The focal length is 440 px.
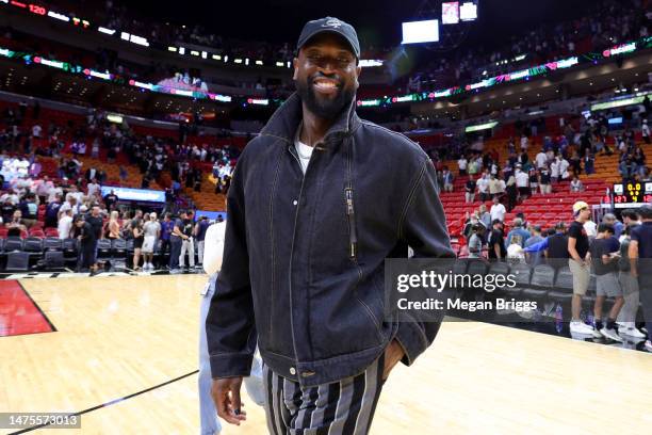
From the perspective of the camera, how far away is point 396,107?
30969 millimetres

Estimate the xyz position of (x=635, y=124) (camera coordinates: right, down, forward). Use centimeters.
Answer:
(1325, -399, 1875)

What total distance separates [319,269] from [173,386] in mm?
3168

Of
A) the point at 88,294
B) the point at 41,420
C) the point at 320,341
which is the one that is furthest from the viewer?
the point at 88,294

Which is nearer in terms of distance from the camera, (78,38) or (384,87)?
(78,38)

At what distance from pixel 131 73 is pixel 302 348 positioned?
3095cm

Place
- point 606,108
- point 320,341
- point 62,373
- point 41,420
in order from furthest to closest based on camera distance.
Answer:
point 606,108 > point 62,373 > point 41,420 > point 320,341

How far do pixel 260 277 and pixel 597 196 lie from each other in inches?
593

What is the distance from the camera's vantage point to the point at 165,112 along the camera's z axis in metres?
31.8

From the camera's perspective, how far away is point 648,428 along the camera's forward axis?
2996mm

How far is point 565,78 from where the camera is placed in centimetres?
2247

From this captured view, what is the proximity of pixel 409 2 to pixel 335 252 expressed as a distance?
31.7 meters

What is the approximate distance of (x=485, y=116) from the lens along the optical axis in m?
27.2

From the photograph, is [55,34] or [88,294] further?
[55,34]

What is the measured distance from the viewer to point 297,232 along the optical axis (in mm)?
1099

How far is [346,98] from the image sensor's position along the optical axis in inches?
47.6

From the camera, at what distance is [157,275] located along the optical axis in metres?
11.9

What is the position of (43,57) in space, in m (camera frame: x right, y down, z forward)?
(-14.94, -8.47, 23.12)

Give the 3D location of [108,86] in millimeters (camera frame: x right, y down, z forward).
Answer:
(-13494, -8083, 27125)

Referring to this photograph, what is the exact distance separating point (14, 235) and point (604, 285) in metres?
12.8

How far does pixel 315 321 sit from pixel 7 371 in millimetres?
4156

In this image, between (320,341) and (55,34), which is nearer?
(320,341)

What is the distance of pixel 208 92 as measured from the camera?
30578 millimetres
